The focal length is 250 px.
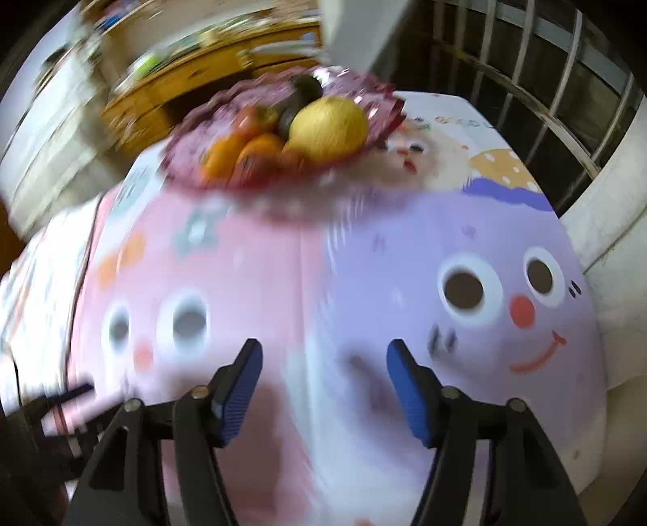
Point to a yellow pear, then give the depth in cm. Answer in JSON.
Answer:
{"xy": [330, 128], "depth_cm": 16.9}

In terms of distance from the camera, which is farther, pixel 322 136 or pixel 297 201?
pixel 297 201

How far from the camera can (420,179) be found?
0.238 meters

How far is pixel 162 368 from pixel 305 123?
252mm

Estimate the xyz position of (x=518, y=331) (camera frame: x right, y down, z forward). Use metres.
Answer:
(0.168, 0.046, 0.163)

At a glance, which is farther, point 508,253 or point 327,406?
point 508,253

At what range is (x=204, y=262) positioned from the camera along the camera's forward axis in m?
0.224

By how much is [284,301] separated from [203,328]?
78mm

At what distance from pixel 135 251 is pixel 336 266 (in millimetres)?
254

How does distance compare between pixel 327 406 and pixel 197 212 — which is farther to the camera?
pixel 197 212

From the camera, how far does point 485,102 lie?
0.375 metres

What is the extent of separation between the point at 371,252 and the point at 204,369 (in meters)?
0.175

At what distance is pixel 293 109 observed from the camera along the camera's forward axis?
0.226m

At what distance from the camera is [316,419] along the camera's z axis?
0.160 m

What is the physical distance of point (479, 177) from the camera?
23.4 cm

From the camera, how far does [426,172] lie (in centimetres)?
24.2

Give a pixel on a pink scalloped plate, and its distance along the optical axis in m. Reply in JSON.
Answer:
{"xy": [182, 162], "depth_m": 0.222}

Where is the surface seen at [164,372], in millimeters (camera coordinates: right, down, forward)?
(-148, 87, 183)

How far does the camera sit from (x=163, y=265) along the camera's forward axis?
0.756 feet
